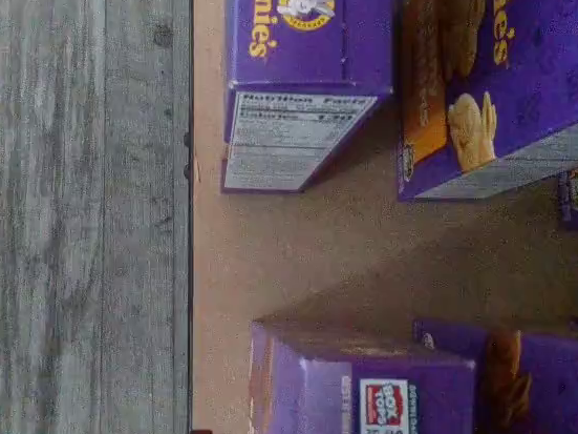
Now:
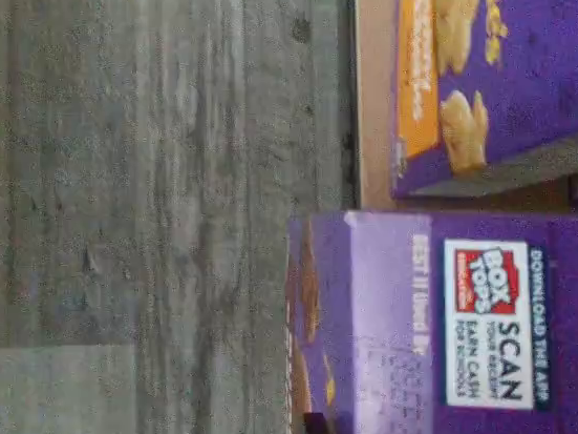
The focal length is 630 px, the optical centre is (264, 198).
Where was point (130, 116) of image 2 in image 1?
out of view
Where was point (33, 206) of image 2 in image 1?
out of view
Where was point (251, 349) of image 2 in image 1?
[100, 349]
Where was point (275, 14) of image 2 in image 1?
[136, 21]
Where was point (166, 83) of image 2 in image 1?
[24, 86]
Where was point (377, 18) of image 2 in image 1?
[211, 21]
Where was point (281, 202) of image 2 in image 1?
[137, 203]
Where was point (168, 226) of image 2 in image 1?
[20, 226]
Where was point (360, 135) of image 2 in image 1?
[193, 132]
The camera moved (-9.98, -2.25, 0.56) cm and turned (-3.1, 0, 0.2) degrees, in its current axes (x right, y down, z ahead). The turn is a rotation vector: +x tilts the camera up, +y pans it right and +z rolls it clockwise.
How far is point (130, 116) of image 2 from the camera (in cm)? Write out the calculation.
Same point in image 1: out of view, so can't triangulate
Estimated depth ≈ 42.8 cm
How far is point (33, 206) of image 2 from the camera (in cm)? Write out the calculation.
Same point in image 1: out of view, so can't triangulate
Estimated depth ≈ 41.7 cm
